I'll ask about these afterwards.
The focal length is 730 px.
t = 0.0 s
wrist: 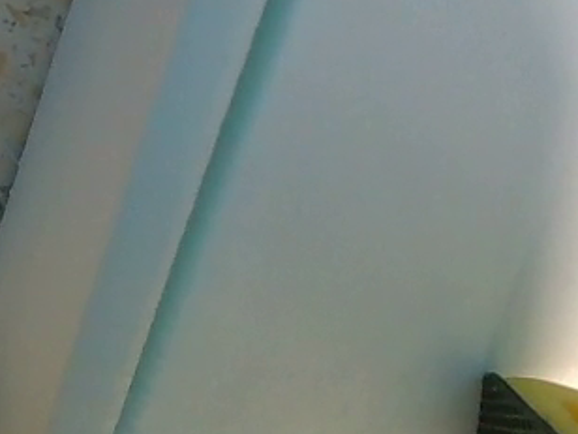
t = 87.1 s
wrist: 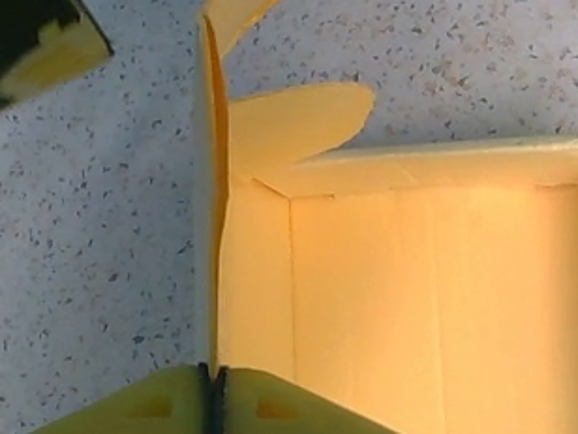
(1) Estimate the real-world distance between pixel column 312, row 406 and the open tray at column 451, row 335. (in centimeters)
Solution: 16.2 centimetres
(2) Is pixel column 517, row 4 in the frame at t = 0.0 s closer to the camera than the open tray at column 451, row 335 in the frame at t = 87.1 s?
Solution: yep
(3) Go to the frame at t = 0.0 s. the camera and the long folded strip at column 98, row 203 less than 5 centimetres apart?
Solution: nope
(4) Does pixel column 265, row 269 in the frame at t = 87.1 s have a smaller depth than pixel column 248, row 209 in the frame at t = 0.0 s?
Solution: nope
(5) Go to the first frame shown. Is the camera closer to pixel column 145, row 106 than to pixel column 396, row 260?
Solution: yep
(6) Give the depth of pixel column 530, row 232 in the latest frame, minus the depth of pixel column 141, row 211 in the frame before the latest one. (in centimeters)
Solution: 16.6 centimetres
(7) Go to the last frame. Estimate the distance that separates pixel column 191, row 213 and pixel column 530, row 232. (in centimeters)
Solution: 12.0 centimetres
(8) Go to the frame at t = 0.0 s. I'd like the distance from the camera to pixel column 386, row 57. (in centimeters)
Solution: 7.3 centimetres
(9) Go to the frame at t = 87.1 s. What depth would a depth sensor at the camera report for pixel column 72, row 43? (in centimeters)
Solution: 11.6 centimetres
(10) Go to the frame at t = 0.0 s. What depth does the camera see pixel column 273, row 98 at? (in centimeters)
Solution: 6.8 centimetres
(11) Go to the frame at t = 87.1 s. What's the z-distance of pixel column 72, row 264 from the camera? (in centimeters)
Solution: 29.7 centimetres
